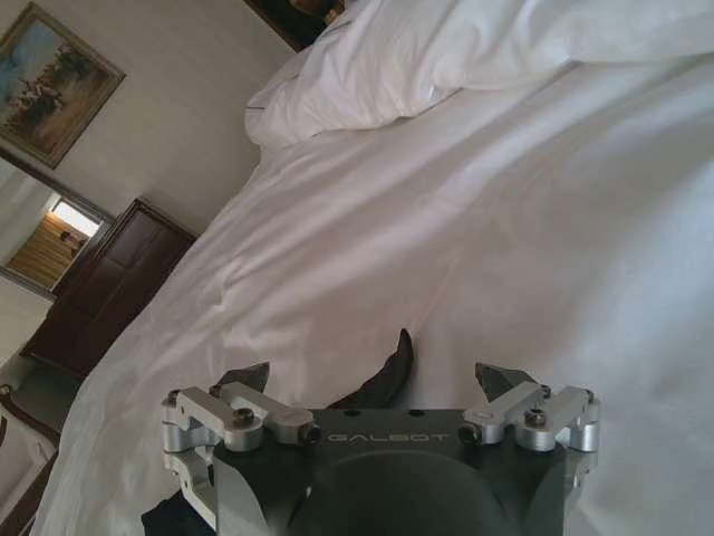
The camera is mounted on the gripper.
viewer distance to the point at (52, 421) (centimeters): 253.9
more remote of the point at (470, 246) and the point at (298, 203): point at (298, 203)
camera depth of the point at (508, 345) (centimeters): 23.4
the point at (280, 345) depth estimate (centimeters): 48.3
